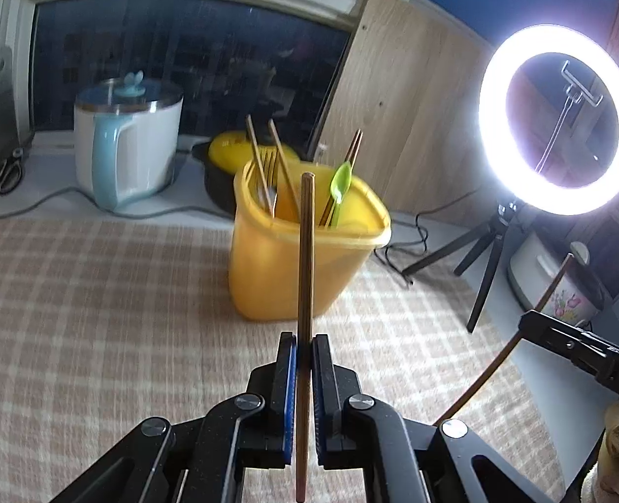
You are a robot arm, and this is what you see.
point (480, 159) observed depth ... 61.8 centimeters.
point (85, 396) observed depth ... 19.1 centimeters.
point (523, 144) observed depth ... 31.2 centimeters.
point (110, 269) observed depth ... 29.8 centimeters.
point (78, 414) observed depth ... 17.6 centimeters.
